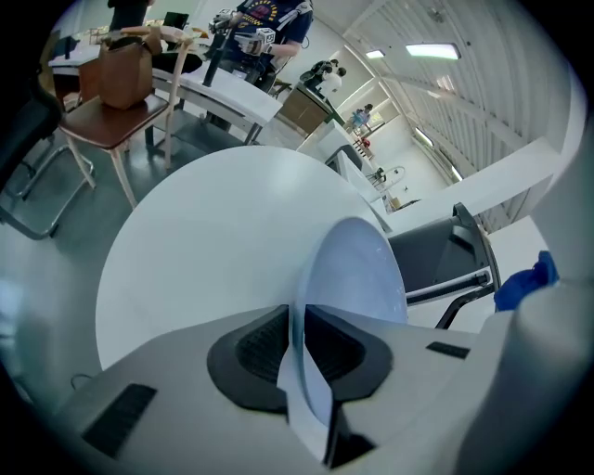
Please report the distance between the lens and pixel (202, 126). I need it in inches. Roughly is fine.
around 26 in
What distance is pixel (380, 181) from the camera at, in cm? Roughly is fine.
around 423 cm
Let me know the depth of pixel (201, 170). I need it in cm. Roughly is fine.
around 10 cm
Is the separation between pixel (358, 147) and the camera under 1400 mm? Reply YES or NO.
NO
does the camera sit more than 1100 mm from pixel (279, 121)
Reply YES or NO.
YES
